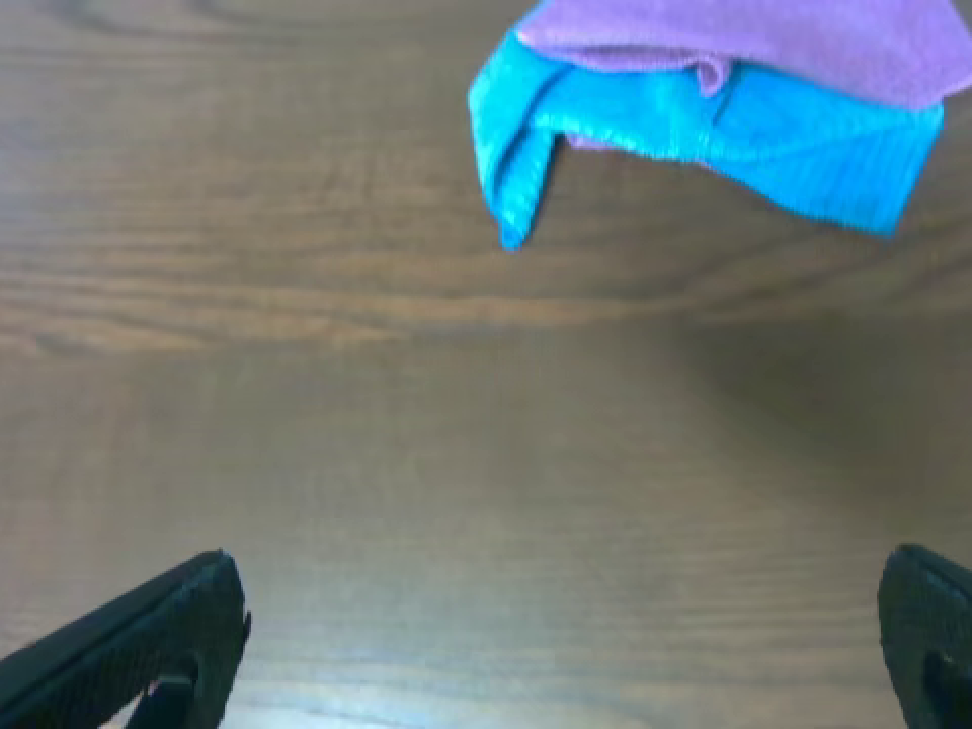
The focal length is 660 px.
alignment offset from the tool axis to the cloth at (889, 51): 156 mm right / 76 mm up.
forward reach from fingertips to the cloth at (889, 51): 262 mm.
